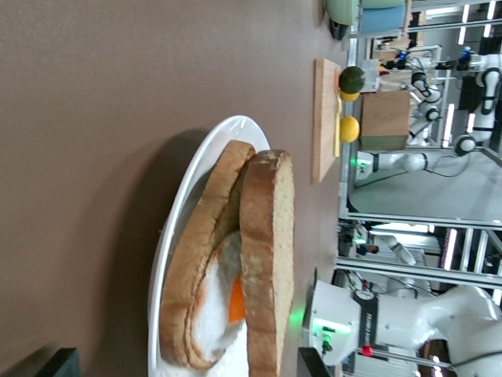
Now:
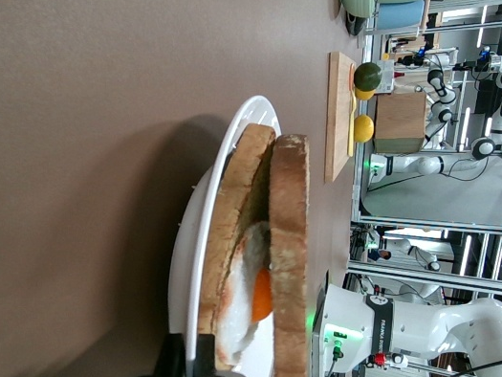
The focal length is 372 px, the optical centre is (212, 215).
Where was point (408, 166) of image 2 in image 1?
[394, 163]
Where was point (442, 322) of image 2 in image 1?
[425, 316]
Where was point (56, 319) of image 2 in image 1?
[82, 320]
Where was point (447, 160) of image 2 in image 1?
[431, 156]
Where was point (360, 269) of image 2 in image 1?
[348, 265]
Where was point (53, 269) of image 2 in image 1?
[78, 278]
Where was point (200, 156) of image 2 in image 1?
hidden
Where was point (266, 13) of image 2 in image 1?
[254, 32]
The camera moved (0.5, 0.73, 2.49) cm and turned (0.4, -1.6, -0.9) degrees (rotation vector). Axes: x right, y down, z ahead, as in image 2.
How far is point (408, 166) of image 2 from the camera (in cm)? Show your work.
Match in image 1: (394, 163)
Lens distortion: small
Corrected for the turn = (394, 163) rotated by (-0.4, 1.6, 0.9) degrees = (408, 168)
Disparity in y = 168 − 166 = 2 px, too small to triangulate
Estimated depth ≈ 241.0 cm
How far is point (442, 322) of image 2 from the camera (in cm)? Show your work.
Match in image 1: (425, 316)
Lens distortion: small
Corrected for the turn = (425, 316) rotated by (-0.4, 1.6, 0.9) degrees = (438, 324)
Disparity in x = 438 − 442 = -4 px, too small to triangulate
Estimated depth ≈ 73.9 cm
